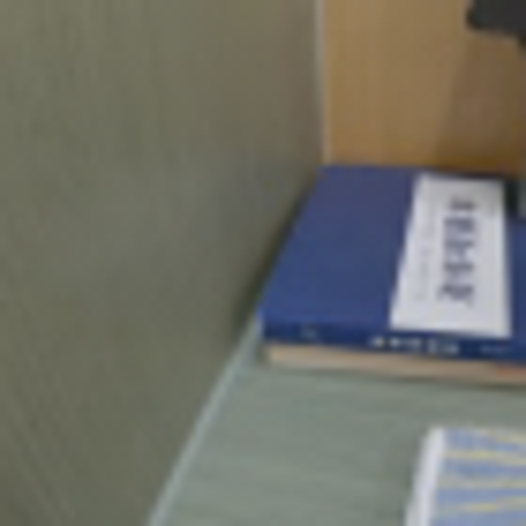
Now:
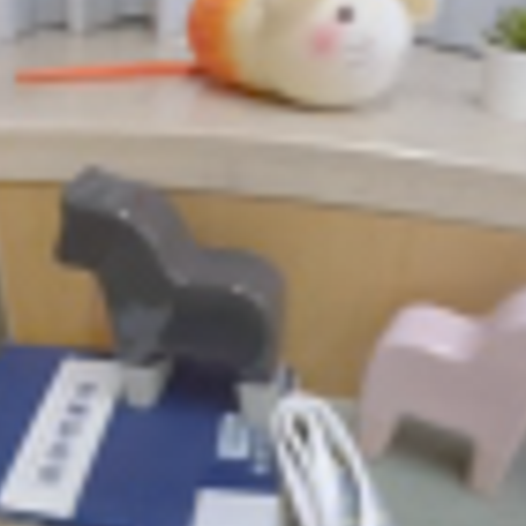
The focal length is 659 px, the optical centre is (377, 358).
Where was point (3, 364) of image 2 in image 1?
[332, 183]
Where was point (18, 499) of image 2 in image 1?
[419, 318]
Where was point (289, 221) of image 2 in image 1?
out of view
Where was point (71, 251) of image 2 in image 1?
[487, 18]
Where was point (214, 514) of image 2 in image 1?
out of view
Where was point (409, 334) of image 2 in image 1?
out of view
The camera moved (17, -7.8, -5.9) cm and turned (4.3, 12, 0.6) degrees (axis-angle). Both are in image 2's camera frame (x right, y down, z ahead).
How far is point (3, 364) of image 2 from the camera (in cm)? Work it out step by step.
In image 1: (332, 183)
Lens distortion: too large to triangulate
Estimated depth ≈ 43.0 cm
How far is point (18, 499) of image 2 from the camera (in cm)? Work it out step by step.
In image 1: (419, 318)
Lens distortion: too large to triangulate
Estimated depth ≈ 34.1 cm
